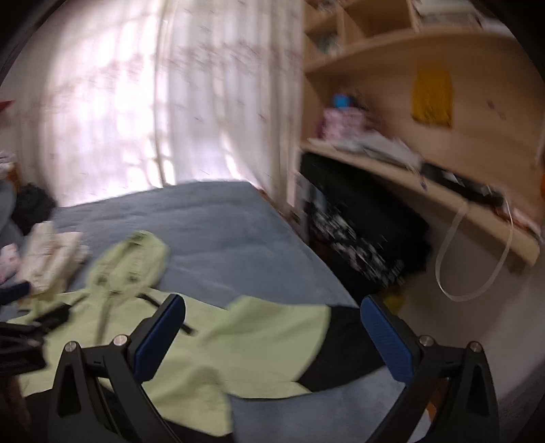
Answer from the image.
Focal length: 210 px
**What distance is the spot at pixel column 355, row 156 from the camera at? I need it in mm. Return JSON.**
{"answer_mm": 661}

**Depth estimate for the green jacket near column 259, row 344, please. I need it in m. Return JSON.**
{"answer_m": 0.337}

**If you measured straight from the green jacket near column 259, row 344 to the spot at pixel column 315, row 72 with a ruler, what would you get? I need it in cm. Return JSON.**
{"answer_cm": 122.1}

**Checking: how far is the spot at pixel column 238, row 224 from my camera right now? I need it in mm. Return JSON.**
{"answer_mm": 733}

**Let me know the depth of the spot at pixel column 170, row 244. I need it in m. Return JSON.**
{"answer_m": 0.619}

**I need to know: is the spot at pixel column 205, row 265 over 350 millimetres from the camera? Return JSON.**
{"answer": true}

